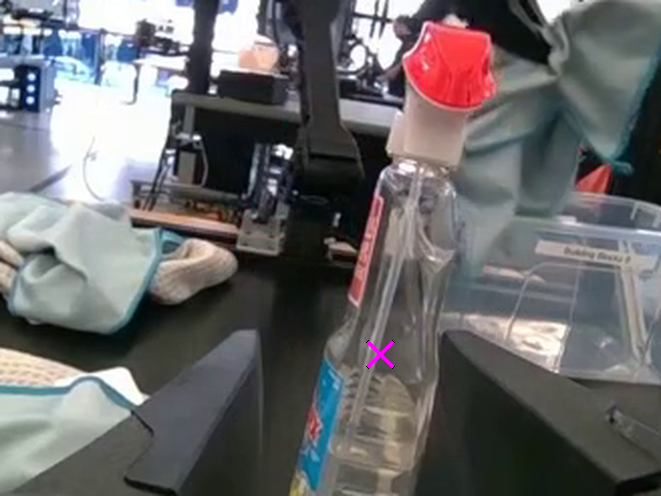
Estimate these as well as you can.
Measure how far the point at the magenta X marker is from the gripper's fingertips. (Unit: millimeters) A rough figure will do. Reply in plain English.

That's about 166 millimeters.

